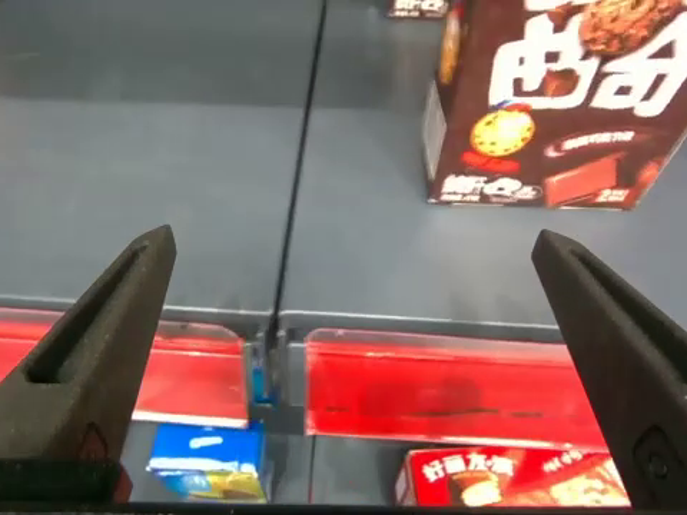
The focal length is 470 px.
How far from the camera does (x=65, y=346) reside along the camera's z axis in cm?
8.1

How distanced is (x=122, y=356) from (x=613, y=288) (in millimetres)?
101

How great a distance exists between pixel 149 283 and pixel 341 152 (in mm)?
148

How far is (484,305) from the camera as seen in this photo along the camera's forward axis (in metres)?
0.178

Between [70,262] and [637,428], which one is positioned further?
[70,262]

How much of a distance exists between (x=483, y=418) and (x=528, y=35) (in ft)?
0.445

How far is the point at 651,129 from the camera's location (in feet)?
0.582

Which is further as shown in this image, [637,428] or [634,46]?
[634,46]

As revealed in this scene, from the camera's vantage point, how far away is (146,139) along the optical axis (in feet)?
0.775

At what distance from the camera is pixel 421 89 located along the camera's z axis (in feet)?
0.885

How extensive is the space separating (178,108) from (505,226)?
182 mm

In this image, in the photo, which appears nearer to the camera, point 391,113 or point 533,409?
point 533,409

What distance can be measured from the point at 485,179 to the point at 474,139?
2.1cm

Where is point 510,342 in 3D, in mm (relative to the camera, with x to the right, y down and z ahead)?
(59, 30, 168)

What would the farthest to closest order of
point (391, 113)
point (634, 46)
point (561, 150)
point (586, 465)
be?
point (586, 465), point (391, 113), point (561, 150), point (634, 46)

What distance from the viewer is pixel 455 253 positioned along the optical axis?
0.636ft

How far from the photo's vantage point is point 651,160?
18.8 cm

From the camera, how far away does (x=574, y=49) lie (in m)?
0.155

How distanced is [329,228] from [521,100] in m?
0.088

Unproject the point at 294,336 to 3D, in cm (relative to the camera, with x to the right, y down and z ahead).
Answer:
(-1.8, 2.9, 17.3)

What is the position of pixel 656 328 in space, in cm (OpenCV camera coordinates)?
(5.9, 1.3, 8.9)

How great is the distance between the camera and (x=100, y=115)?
247 mm

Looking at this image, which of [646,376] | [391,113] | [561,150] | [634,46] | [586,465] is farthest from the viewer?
[586,465]
